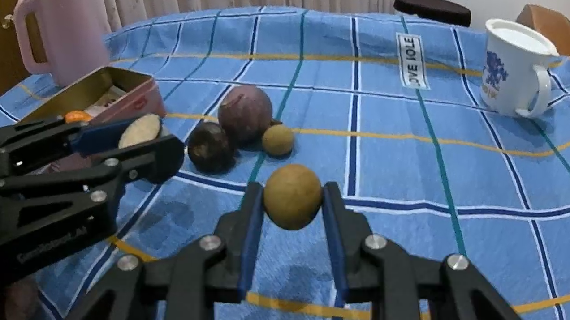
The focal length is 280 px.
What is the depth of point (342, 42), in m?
0.368
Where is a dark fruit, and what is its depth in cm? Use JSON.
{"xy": [210, 146], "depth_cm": 21.0}
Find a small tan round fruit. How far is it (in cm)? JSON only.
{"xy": [293, 197], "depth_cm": 10.7}
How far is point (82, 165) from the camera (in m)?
0.204
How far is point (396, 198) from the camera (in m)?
0.178
